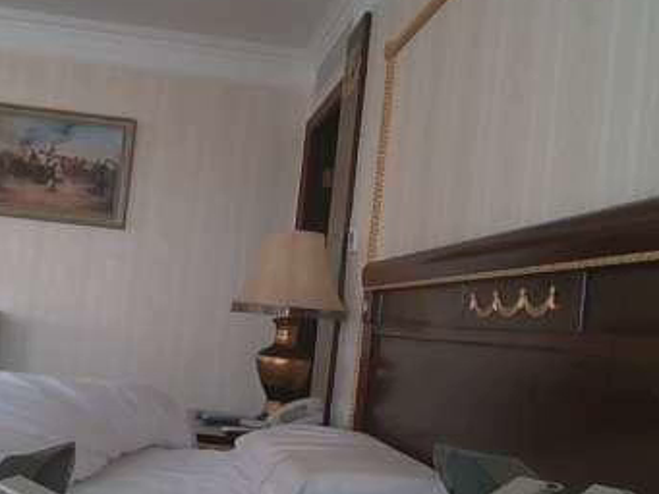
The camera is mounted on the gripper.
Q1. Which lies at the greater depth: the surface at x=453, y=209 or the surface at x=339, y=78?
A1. the surface at x=339, y=78

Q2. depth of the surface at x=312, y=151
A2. That's 3.99 m.

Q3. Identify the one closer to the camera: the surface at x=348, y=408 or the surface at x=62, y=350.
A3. Looks like the surface at x=348, y=408.

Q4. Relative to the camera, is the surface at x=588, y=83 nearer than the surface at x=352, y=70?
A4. yes

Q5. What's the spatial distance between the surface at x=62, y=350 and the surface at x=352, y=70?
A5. It comes to 2.02 m.

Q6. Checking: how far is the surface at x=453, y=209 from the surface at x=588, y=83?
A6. Straight line: 0.59 m.

